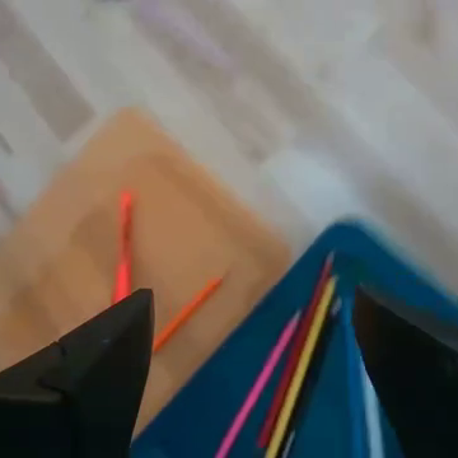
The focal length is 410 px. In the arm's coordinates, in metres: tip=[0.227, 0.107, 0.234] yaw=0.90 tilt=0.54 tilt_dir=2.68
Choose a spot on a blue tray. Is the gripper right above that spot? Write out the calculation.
Blue tray: pixel (185, 431)
Where the gripper would land: (260, 302)
Offset right in the image ≈ -0.065 m
Offset up in the image ≈ -0.106 m
Image right, in the arm's axes = (cos(yaw), sin(yaw)) = (cos(0.90), sin(0.90)) = (0.622, 0.783)
Image up, in the arm's axes = (-sin(yaw), cos(yaw)) = (-0.783, 0.622)
Move = offset right * image right + offset up * image up = -0.065 * (0.622, 0.783) + (-0.106) * (-0.783, 0.622) = (0.043, -0.117) m
Target = tip + move = (0.227, 0.107) + (0.043, -0.117) = (0.270, -0.010) m
Distance to move = sqrt(0.043^2 + (-0.117)^2) = 0.125 m
Lined up (within 0.02 m)? 0.125 >= 0.02, so no
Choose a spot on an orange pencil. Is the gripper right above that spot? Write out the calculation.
Orange pencil: pixel (200, 299)
Where the gripper would land: (260, 302)
Offset right in the image ≈ -0.053 m
Offset up in the image ≈ 0.003 m
Image right, in the arm's axes = (cos(yaw), sin(yaw)) = (cos(0.90), sin(0.90)) = (0.622, 0.783)
Image up, in the arm's axes = (-sin(yaw), cos(yaw)) = (-0.783, 0.622)
Move = offset right * image right + offset up * image up = -0.053 * (0.622, 0.783) + 0.003 * (-0.783, 0.622) = (-0.035, -0.040) m
Target = tip + move = (0.227, 0.107) + (-0.035, -0.040) = (0.192, 0.067) m
Distance to move = sqrt((-0.035)^2 + (-0.040)^2) = 0.053 m
Lined up (within 0.02 m)? 0.053 >= 0.02, so no
